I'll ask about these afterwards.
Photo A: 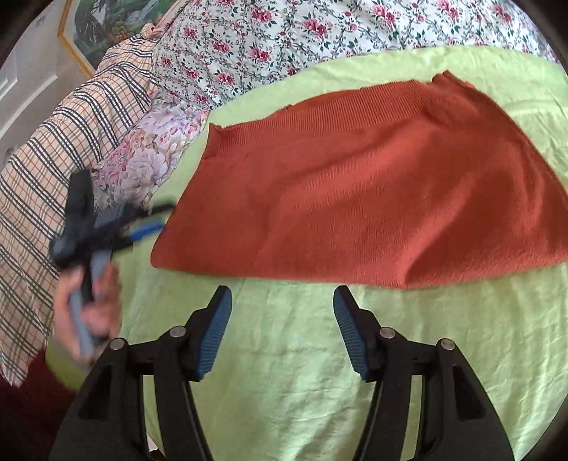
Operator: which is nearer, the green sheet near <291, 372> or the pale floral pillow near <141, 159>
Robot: green sheet
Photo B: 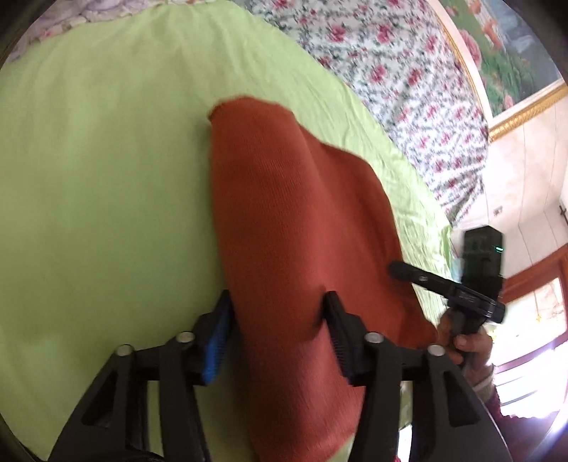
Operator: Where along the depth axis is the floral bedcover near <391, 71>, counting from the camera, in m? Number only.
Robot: 0.338
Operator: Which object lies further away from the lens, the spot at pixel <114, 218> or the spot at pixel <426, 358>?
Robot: spot at pixel <114, 218>
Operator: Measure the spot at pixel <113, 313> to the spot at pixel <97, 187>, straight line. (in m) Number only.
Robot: 0.085
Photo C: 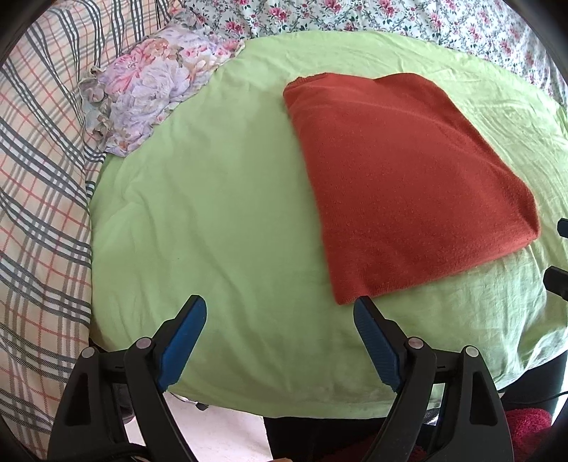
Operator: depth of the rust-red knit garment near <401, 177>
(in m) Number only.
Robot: 0.140
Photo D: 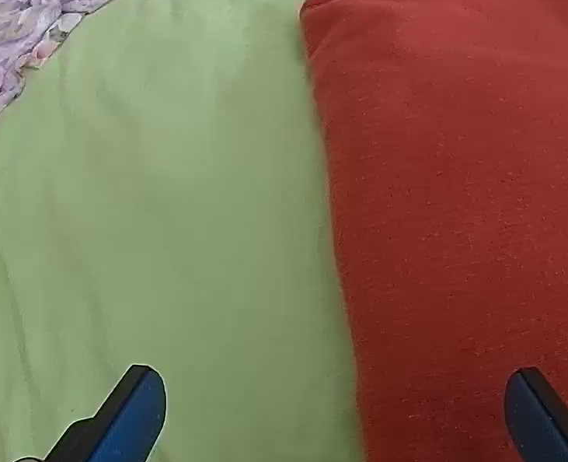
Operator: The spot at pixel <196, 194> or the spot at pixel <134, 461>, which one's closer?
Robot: spot at pixel <134, 461>
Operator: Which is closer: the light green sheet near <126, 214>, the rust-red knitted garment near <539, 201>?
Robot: rust-red knitted garment
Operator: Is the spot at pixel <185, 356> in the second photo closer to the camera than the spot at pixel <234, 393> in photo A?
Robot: Yes.
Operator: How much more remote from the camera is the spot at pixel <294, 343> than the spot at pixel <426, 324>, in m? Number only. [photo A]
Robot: 0.043
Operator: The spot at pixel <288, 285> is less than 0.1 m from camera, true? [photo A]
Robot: No.
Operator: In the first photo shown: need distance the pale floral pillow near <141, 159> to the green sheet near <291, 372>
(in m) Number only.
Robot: 0.639
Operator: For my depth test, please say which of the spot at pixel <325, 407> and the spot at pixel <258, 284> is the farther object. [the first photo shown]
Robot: spot at pixel <258, 284>
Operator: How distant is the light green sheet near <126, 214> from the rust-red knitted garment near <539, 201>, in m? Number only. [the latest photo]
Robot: 0.219
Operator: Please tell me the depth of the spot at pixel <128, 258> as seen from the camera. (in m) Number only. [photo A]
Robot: 0.395
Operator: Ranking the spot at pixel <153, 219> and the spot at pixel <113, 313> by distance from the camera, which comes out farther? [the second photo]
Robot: spot at pixel <153, 219>
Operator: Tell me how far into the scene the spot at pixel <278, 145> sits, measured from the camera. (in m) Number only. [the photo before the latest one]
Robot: 0.240
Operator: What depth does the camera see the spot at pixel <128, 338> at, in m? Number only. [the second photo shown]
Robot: 0.097
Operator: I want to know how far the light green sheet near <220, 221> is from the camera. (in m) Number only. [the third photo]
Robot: 0.218
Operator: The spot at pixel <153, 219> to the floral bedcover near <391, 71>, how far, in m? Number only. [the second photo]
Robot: 0.524
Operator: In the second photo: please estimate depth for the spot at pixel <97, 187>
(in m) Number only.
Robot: 0.111
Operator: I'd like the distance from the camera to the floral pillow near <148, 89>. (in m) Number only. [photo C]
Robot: 0.315
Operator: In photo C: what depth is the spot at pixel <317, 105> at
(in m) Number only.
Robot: 0.200
